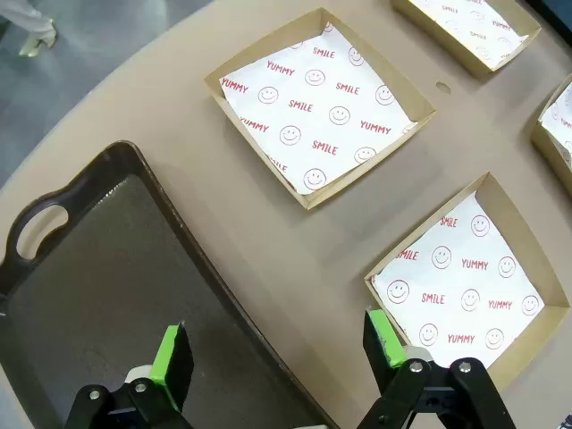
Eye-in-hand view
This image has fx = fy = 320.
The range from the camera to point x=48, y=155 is 294 millimeters.
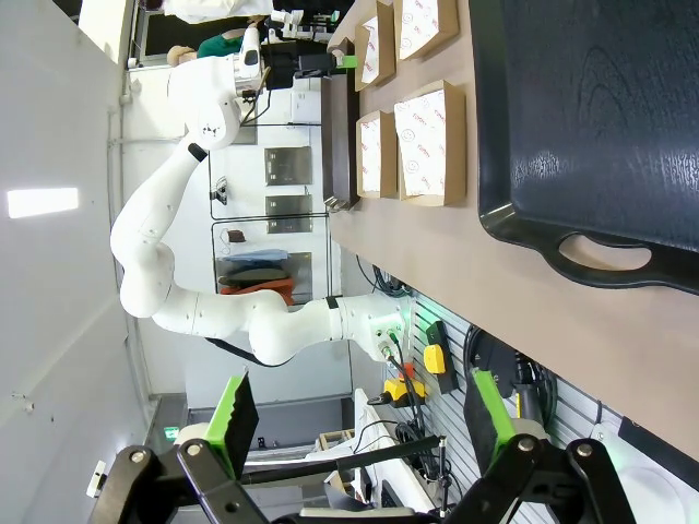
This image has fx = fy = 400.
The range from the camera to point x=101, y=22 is 3051 millimeters.
